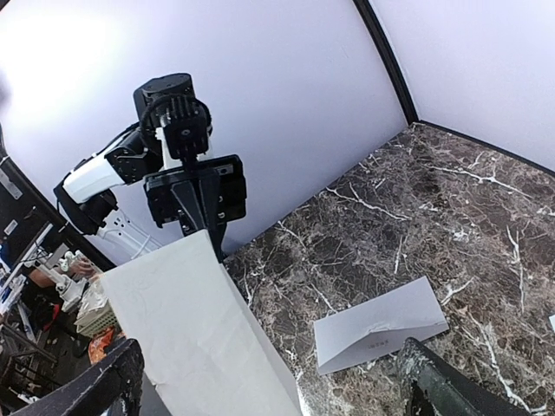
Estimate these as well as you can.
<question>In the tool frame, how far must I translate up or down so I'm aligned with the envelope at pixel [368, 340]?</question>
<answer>down: 258 millimeters</answer>
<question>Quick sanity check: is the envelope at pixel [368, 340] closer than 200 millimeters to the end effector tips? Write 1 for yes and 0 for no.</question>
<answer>0</answer>
